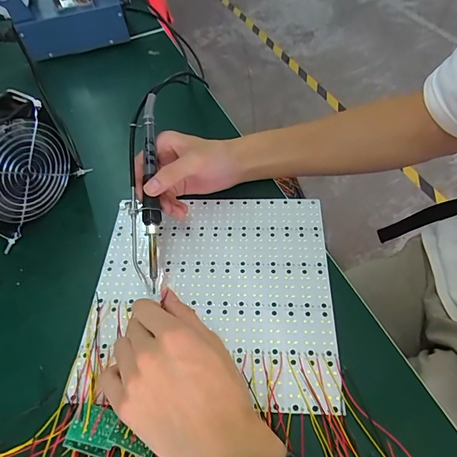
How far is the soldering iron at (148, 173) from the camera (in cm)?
38.2
